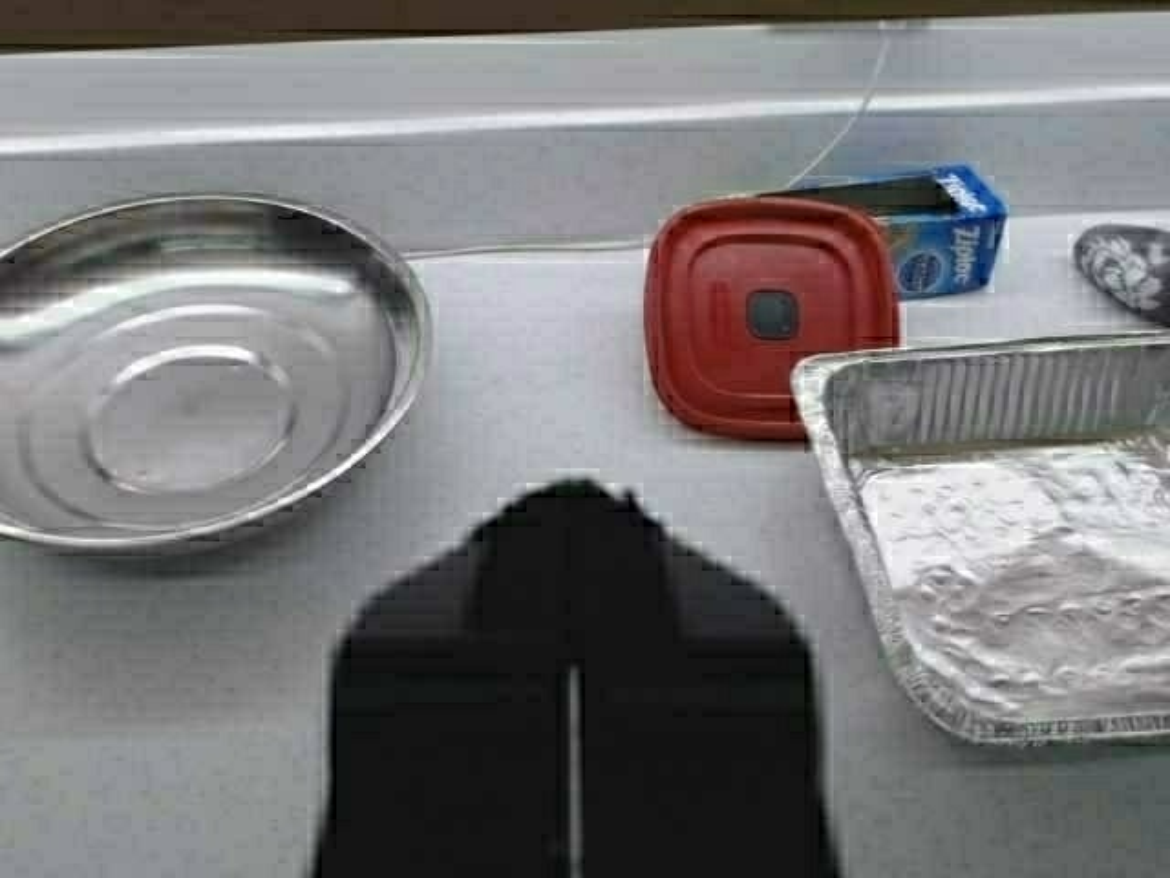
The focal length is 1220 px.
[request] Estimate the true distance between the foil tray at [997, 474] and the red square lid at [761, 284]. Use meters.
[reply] 0.161
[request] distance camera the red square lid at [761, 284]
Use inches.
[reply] 26.3
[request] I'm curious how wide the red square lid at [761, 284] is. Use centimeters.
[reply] 13.8
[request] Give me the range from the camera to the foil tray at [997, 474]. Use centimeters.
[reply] 63.3
